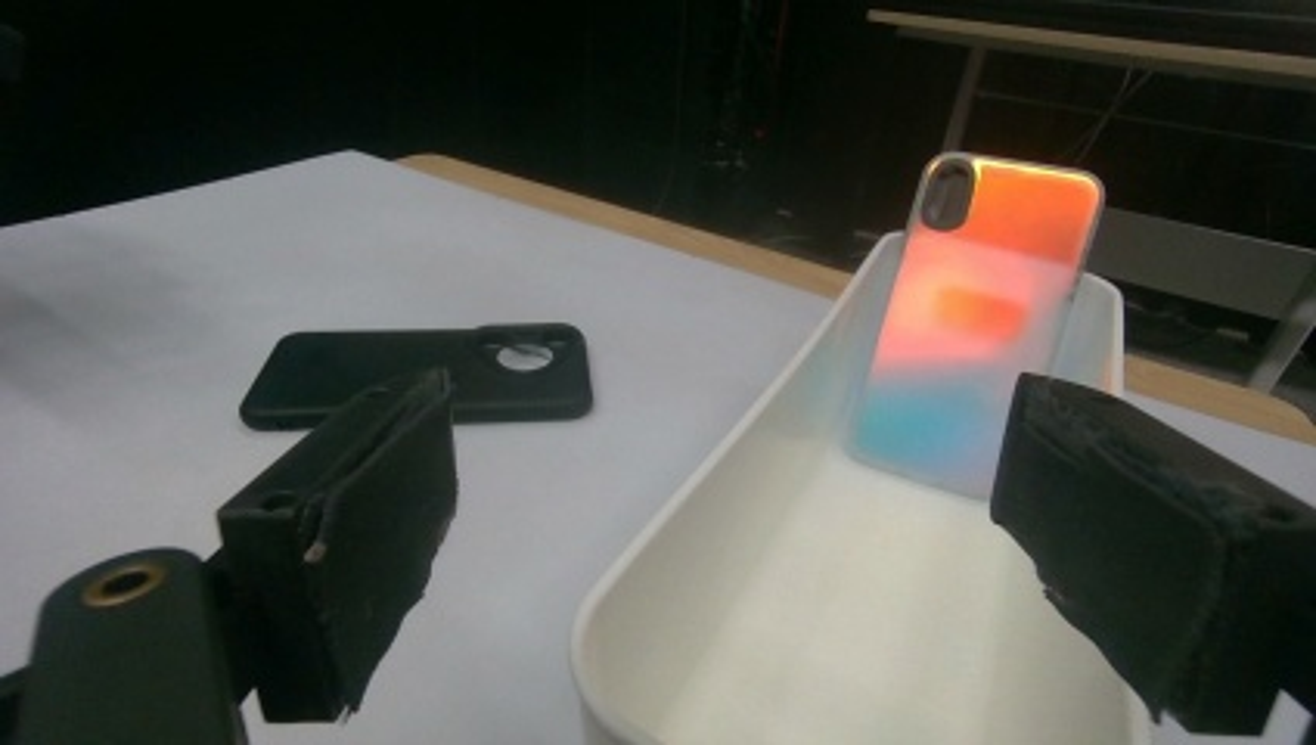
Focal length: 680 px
| longest side of the iridescent phone case | 14 cm |
| depth to the iridescent phone case | 30 cm |
| width across the iridescent phone case | 7 cm |
